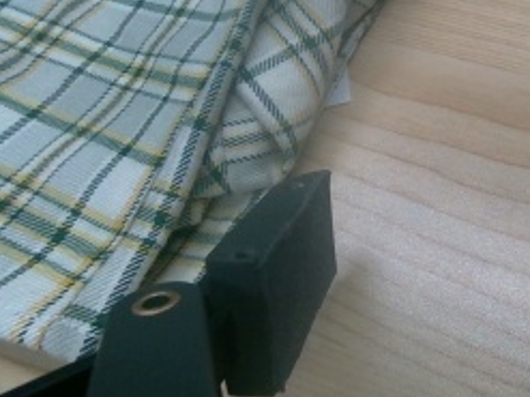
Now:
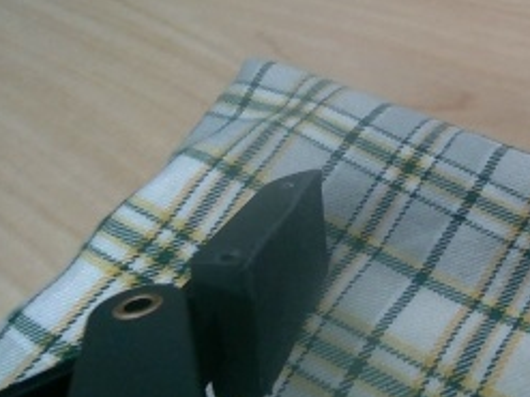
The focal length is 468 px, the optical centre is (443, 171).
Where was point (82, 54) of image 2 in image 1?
out of view
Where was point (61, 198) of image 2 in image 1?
out of view
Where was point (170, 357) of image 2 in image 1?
on the gripper
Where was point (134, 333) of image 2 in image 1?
on the gripper
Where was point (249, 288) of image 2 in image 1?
on the gripper
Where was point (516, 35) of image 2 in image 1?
out of view
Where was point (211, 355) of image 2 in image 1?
on the gripper
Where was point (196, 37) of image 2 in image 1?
out of view
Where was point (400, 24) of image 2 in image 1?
out of view
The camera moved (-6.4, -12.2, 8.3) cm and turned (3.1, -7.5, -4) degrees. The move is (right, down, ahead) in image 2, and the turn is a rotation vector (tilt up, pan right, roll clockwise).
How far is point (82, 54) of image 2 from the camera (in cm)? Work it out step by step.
Match in image 1: out of view, so can't triangulate
Depth by eye ≈ 20.1 cm
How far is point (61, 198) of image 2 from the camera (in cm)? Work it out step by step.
Match in image 1: out of view, so can't triangulate
Depth by eye ≈ 15.4 cm
